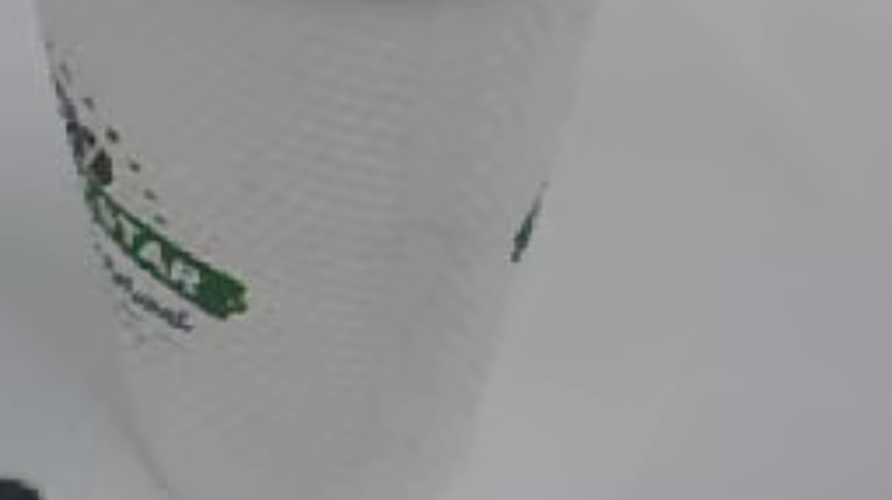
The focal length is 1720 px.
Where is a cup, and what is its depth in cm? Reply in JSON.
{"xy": [299, 106], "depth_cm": 20.3}
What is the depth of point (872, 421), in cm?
29.9
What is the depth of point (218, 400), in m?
0.248
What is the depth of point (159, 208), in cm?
22.3
